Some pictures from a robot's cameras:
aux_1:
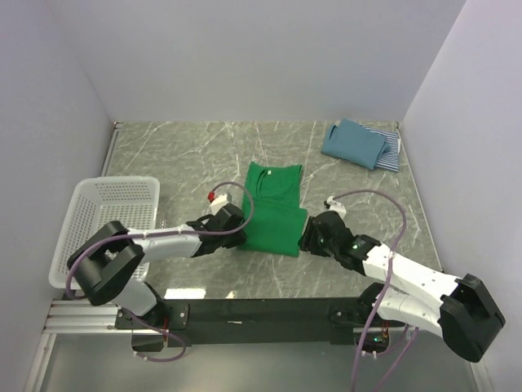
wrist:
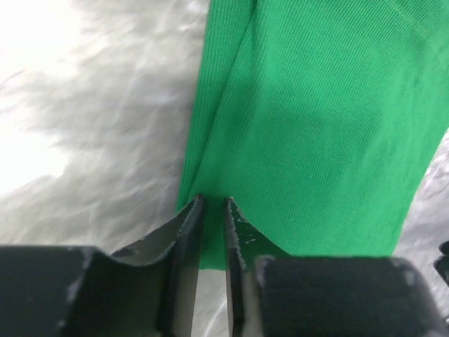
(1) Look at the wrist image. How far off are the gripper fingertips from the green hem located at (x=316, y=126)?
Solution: The green hem located at (x=316, y=126) sits 80 mm from the gripper's fingertips.
